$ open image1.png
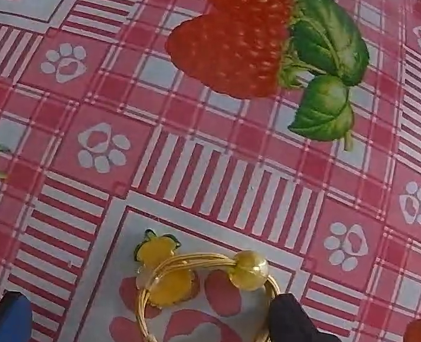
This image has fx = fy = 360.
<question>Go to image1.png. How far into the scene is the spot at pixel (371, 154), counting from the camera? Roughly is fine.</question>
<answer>Roughly 6in from the viewpoint.</answer>
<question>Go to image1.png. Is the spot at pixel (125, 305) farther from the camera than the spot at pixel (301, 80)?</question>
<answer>No.</answer>
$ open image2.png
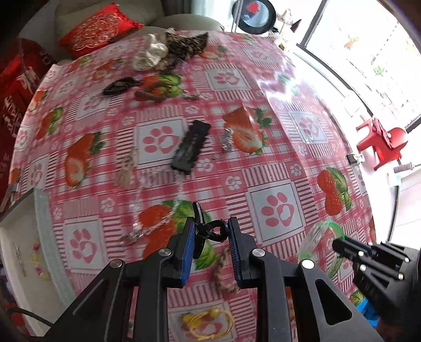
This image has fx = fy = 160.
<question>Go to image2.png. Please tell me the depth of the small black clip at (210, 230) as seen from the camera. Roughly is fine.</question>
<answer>It's roughly 5in from the lens.</answer>
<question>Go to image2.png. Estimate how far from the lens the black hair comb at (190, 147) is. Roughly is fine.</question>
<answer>Approximately 8in.</answer>
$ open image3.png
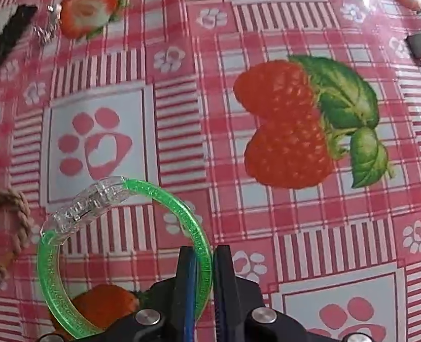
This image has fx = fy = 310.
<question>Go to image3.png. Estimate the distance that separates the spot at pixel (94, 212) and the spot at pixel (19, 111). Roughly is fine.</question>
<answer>roughly 4in</answer>
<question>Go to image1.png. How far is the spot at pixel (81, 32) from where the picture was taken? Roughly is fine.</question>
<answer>It's 5in away.</answer>
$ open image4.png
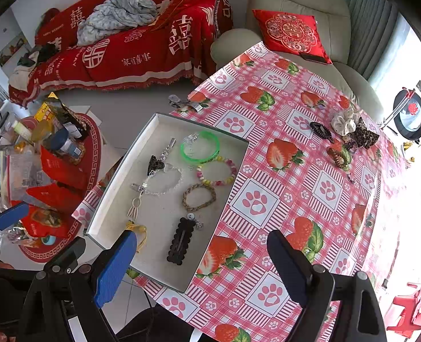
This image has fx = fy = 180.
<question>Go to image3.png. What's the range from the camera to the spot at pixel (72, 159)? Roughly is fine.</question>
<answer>Looks like 7in.</answer>
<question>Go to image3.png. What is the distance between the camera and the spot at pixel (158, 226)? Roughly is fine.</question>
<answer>Somewhere near 6in.</answer>
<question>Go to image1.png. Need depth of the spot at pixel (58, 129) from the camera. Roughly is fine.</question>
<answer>Depth: 5in.</answer>
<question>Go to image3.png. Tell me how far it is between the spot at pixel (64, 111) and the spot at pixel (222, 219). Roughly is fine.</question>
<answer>Best guess: 5in.</answer>
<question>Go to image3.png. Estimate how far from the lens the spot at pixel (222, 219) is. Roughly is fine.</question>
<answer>Estimated at 6in.</answer>
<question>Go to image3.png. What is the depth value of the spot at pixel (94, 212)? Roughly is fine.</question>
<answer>It's roughly 5in from the lens.</answer>
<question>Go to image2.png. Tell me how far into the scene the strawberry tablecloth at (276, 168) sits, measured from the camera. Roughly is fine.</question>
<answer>8in.</answer>
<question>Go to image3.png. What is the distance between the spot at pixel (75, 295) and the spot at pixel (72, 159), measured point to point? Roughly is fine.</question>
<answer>About 3in apart.</answer>
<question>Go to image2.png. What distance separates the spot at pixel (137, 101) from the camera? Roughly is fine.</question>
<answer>I'd estimate 9in.</answer>
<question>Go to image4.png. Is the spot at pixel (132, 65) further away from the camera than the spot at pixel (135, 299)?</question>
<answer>Yes.</answer>
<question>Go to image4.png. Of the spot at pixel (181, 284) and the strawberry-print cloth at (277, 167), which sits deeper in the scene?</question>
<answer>The farther one is the strawberry-print cloth at (277, 167).</answer>
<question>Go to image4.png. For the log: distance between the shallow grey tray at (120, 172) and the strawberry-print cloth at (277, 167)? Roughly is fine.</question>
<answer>Roughly 12in.</answer>
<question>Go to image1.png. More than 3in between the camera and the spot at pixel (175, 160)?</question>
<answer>Yes.</answer>
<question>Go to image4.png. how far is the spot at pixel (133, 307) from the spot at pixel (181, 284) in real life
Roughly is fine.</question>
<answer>It comes to 29in.</answer>
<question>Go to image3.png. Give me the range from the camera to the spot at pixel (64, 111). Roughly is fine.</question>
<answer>7in, roughly.</answer>
